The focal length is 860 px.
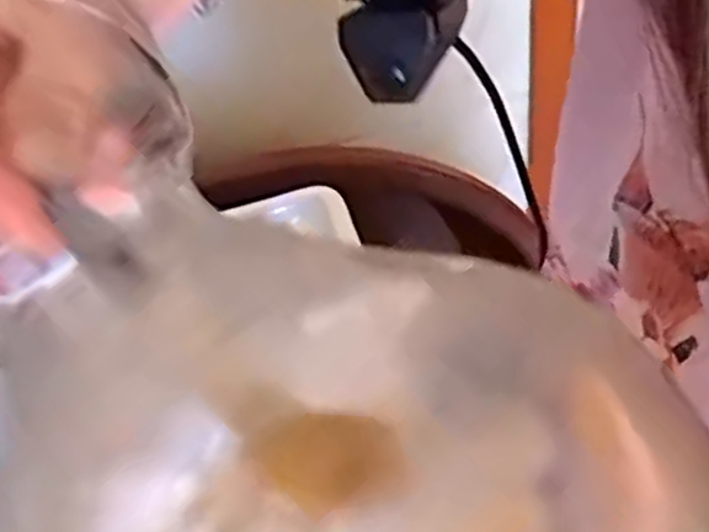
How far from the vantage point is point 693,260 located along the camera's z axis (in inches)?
9.30

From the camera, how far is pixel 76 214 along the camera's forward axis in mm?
153

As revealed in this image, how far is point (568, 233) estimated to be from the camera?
31.2cm

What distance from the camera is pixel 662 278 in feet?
0.821
